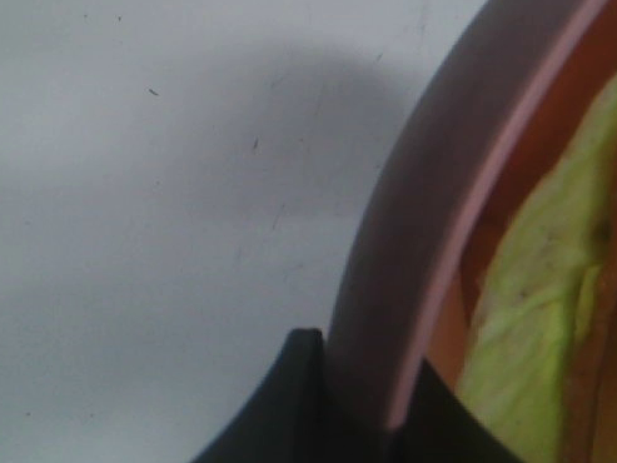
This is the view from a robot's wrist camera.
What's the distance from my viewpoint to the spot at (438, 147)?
77 millimeters.
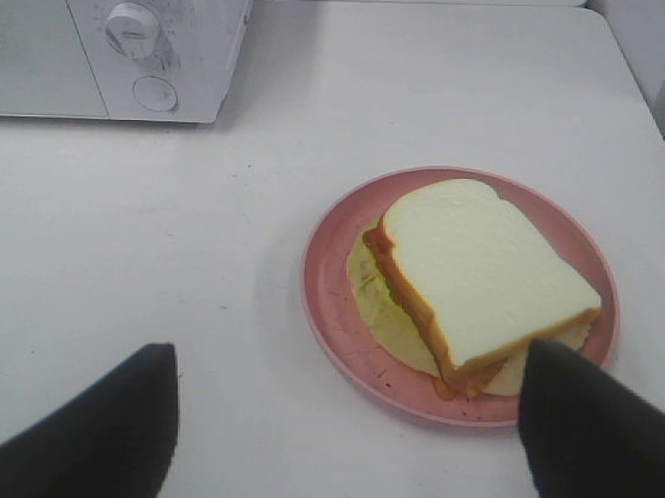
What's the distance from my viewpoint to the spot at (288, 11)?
671 millimeters.
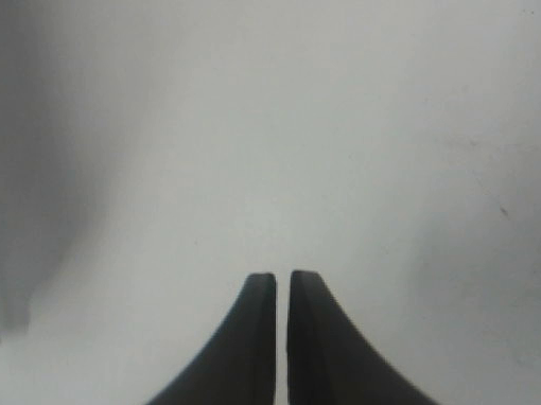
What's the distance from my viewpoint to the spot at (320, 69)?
260 millimeters.
